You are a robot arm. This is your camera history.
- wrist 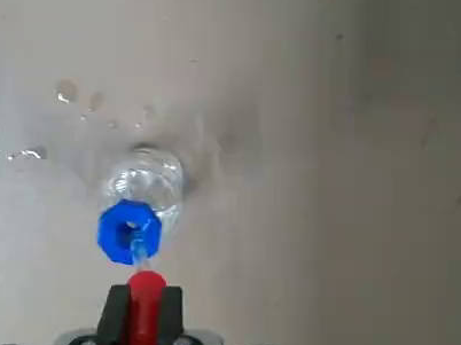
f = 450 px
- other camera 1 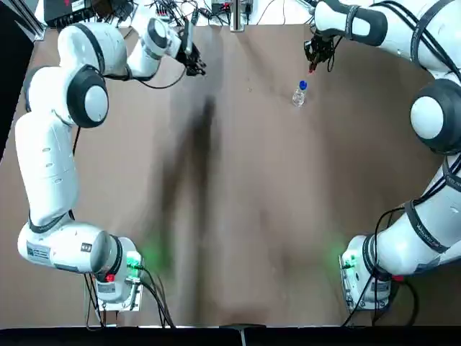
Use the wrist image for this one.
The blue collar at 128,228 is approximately 0.034 m in width.
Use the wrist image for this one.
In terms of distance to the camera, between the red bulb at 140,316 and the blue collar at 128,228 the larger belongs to the blue collar.
